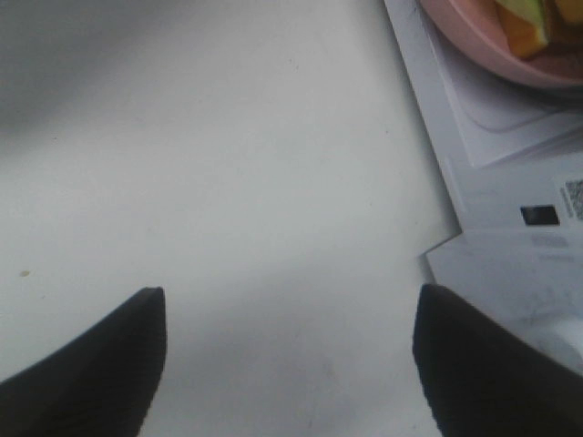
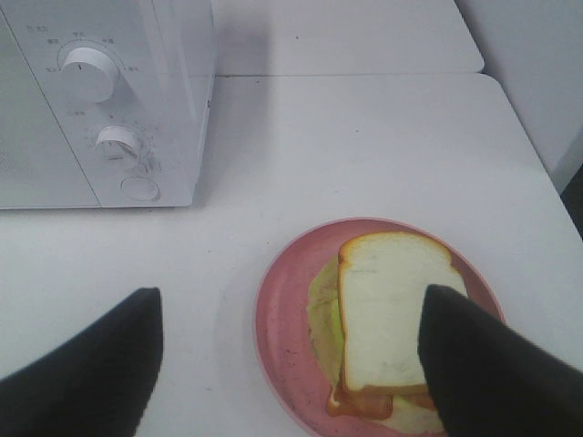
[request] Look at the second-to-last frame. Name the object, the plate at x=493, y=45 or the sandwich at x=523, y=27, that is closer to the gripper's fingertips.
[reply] The plate
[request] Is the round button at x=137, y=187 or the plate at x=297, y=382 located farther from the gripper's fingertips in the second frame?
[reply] The round button
